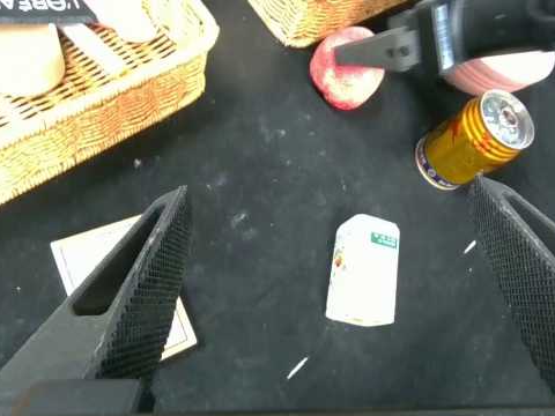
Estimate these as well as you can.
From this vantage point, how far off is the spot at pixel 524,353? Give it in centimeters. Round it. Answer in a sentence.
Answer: The z-distance from the camera to the spot at pixel 524,353 is 34 cm.
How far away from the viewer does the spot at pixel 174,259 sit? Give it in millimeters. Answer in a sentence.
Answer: From the viewpoint of this photo, the spot at pixel 174,259 is 106 mm away.
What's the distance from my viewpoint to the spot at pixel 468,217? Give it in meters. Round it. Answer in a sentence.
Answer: The z-distance from the camera to the spot at pixel 468,217 is 0.38 m.
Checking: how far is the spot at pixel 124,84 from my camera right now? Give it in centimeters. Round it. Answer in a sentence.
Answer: The spot at pixel 124,84 has a depth from the camera of 24 cm.
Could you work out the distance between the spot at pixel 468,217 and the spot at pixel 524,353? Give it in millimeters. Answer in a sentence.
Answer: The spot at pixel 468,217 and the spot at pixel 524,353 are 138 mm apart.
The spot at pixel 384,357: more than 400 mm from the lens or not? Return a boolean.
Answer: False
